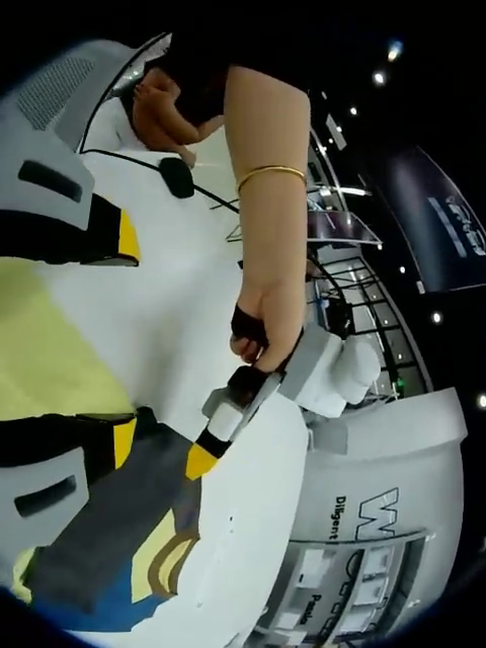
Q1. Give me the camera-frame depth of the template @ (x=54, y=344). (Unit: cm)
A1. 13.4

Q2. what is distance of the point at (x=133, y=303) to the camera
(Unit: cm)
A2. 22.4

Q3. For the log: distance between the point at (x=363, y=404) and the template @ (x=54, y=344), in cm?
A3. 258.6

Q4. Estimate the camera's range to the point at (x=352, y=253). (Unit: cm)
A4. 515.3

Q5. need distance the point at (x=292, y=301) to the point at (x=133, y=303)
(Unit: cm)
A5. 17.1

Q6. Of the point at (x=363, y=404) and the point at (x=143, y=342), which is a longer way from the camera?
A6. point at (x=363, y=404)

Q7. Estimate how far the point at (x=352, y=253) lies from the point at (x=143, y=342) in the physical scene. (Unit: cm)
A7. 652.3

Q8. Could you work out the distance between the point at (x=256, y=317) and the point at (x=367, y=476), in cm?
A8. 260.2

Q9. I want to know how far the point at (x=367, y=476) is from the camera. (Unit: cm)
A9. 163.1

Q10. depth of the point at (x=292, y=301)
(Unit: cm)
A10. 15.8

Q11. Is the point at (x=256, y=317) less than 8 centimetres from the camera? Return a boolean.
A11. false

